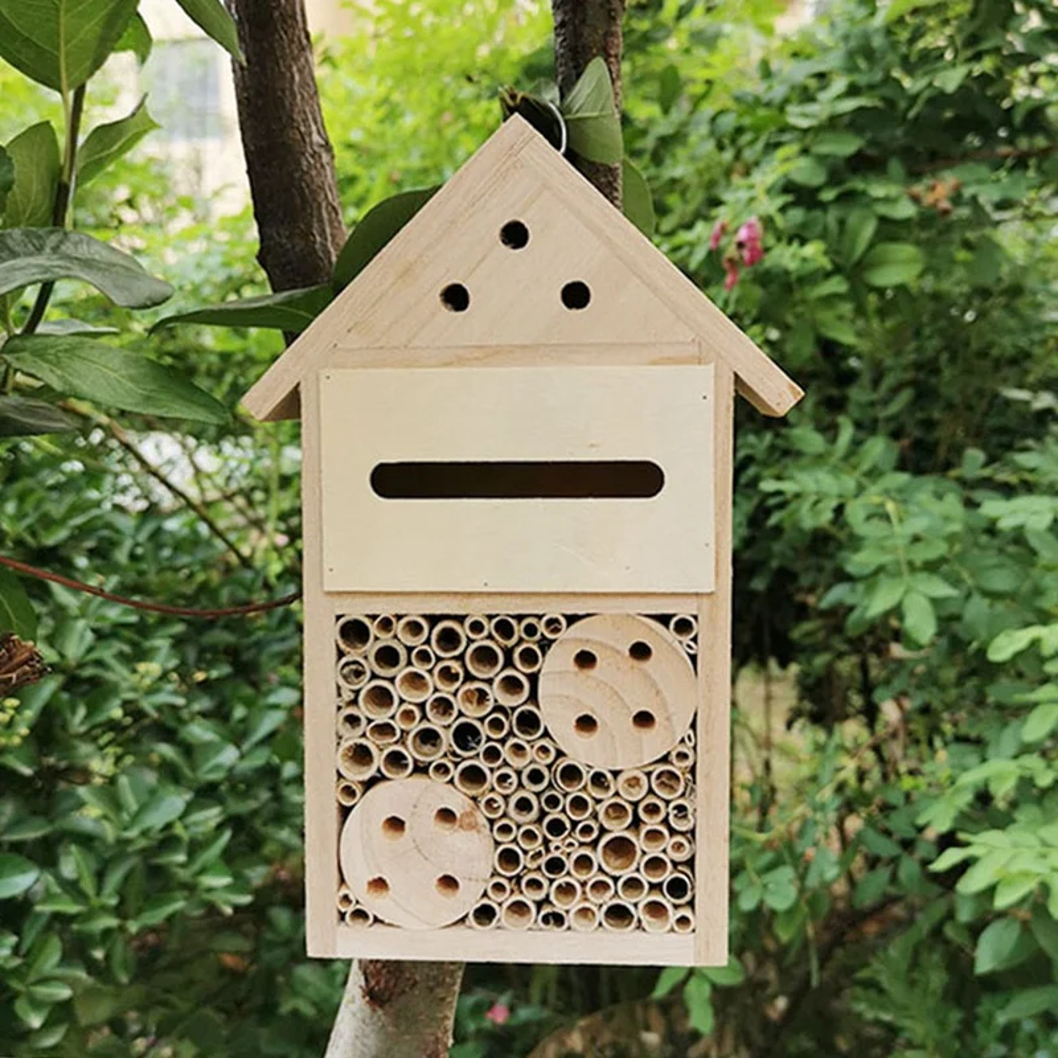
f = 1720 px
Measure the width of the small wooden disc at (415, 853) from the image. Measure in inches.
2.0 in
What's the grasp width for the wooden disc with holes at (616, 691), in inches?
2.0 in
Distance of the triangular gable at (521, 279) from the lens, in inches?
22.3 in
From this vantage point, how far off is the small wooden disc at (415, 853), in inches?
22.8 in
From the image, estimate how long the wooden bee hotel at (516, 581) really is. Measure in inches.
11.0 in
